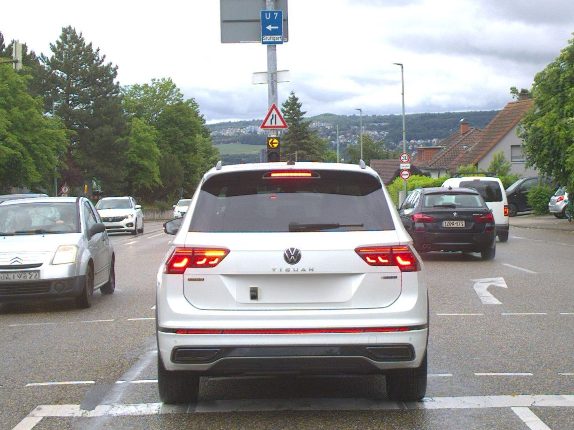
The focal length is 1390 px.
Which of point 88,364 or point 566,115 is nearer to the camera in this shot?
point 88,364

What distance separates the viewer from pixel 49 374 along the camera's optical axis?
11.4 meters

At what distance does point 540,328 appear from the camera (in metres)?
14.8

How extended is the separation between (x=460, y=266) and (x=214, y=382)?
56.7ft

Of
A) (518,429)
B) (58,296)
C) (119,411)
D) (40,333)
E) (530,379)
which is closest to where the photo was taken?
(518,429)

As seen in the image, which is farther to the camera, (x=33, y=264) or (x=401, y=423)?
(x=33, y=264)

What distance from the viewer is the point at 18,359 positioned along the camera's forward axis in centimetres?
1264

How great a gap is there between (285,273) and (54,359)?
450cm

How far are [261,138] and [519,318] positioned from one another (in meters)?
25.3

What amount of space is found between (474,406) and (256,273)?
1.99 metres

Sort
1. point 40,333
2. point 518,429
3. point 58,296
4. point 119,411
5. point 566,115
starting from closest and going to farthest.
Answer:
1. point 518,429
2. point 119,411
3. point 40,333
4. point 58,296
5. point 566,115

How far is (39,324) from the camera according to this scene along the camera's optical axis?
1594 centimetres

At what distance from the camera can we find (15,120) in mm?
73272

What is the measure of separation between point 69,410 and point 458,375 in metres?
3.23

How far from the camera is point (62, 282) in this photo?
706 inches

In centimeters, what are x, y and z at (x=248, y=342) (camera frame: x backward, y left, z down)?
(-857, 24, 78)

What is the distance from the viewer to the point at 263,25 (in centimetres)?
4083

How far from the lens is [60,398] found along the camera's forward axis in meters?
9.98

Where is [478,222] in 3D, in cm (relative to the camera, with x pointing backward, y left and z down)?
(-2666, -369, 14)

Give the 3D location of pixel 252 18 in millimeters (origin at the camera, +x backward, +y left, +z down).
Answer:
(-40781, 1017, -5761)

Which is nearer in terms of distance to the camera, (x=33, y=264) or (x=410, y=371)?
(x=410, y=371)

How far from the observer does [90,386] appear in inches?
419

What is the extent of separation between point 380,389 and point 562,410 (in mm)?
1474
